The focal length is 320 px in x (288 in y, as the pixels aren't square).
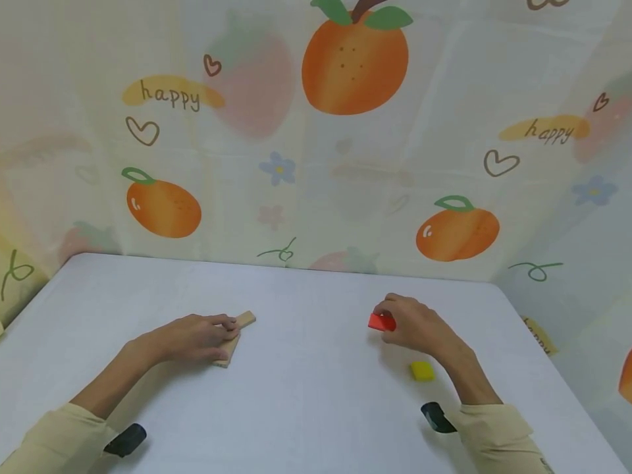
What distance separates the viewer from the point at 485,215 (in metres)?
0.662

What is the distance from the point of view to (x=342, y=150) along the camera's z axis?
54.8 cm

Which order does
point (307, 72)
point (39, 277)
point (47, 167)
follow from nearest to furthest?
1. point (307, 72)
2. point (47, 167)
3. point (39, 277)

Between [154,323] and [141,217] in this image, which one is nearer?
[154,323]

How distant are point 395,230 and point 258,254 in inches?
11.92

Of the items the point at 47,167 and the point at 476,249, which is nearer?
the point at 47,167

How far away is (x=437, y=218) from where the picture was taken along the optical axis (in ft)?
2.221

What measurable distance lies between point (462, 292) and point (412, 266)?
124mm

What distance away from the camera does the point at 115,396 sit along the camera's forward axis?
0.384 metres

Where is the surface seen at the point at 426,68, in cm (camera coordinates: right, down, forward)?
(15.8, -27.1, 47.9)

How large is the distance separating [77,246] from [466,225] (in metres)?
0.847

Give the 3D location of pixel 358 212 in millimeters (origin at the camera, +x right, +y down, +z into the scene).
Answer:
(84, -55, 647)

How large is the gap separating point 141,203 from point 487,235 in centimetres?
70.6

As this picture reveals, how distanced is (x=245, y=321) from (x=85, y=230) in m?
0.432

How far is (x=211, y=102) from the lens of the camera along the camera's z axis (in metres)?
0.481

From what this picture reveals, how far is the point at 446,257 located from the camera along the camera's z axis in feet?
2.403

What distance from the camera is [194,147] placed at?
1.742ft

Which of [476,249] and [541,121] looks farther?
[476,249]

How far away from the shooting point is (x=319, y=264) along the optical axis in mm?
744

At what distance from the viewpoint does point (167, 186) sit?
0.591 metres

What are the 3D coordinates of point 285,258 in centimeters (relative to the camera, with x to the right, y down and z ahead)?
(-7.1, 5.4, 72.4)

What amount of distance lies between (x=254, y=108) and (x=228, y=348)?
1.465 feet

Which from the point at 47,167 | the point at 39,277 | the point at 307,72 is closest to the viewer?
the point at 307,72
